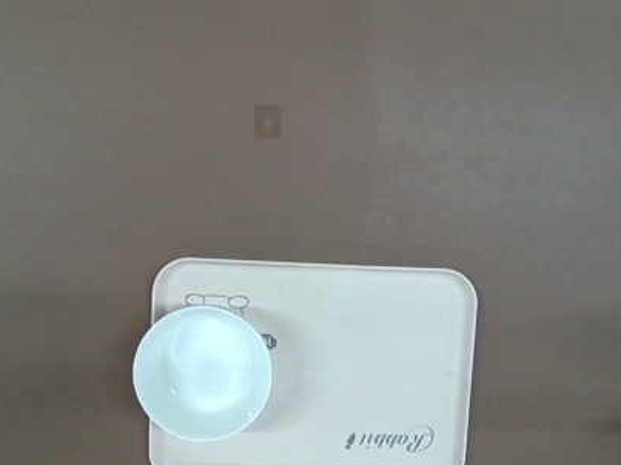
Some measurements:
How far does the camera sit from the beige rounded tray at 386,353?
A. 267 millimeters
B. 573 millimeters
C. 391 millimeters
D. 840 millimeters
B

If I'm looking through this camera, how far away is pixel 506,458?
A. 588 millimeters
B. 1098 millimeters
A

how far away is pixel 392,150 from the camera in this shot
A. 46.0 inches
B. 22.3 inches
B

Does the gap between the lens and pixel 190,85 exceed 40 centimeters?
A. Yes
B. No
A

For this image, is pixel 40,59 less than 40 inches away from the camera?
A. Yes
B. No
A

